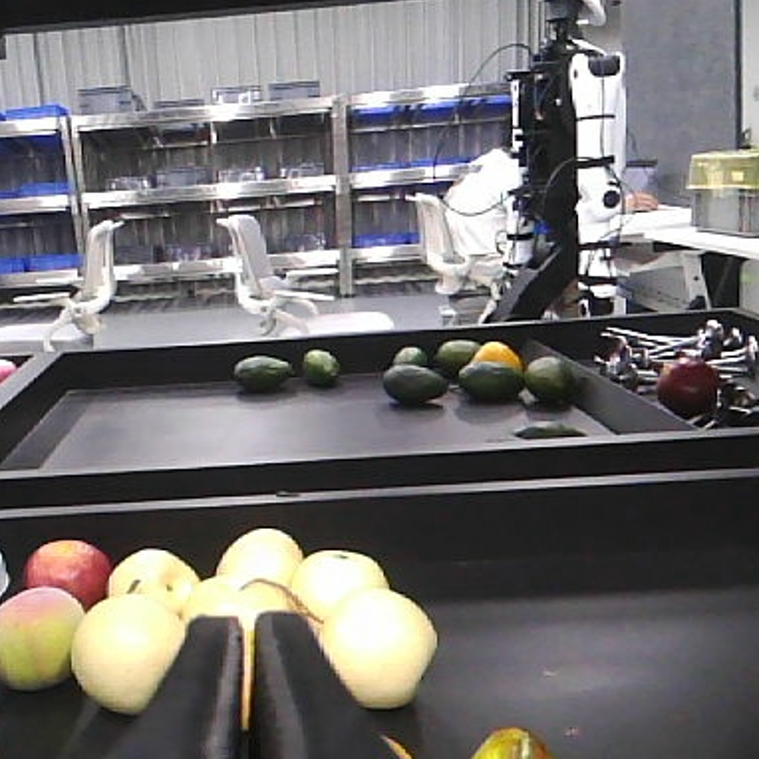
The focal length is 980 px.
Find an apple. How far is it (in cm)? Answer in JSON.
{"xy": [34, 622], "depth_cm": 72.1}
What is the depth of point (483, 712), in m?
0.659
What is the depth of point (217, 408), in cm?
151.3
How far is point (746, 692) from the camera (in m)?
0.661
